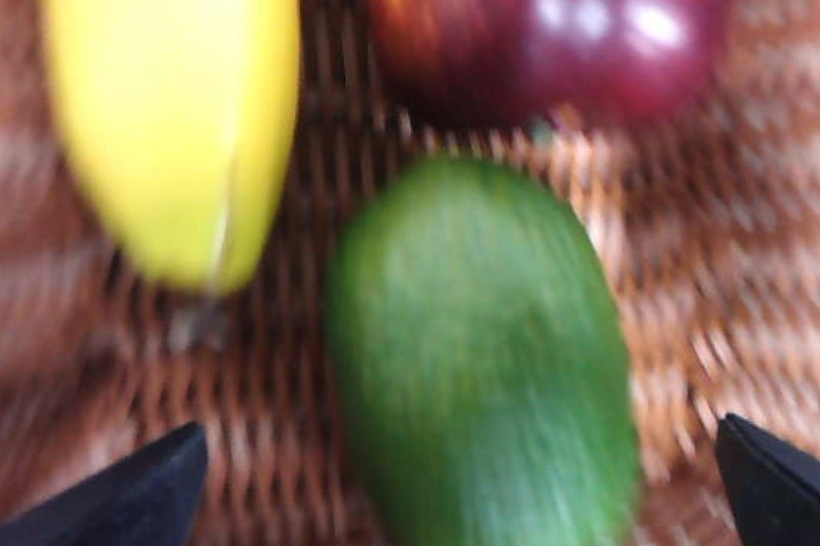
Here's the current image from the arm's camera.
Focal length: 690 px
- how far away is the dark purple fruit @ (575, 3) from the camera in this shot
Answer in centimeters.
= 10
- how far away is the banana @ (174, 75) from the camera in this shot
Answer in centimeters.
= 10
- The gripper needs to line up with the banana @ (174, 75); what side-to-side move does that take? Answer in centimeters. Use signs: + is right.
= -4
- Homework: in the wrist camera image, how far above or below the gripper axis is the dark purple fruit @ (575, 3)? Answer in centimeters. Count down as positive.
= -7
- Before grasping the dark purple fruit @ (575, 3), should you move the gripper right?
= Yes.
